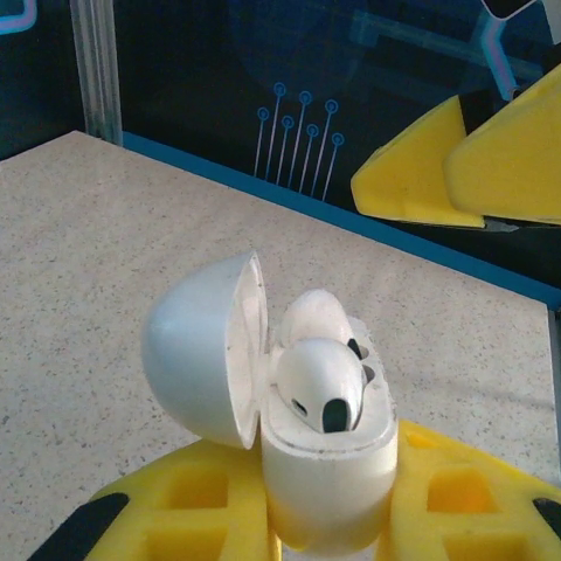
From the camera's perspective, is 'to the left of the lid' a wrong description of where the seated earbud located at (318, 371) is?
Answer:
yes
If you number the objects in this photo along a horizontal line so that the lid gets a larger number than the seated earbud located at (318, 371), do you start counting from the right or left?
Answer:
right
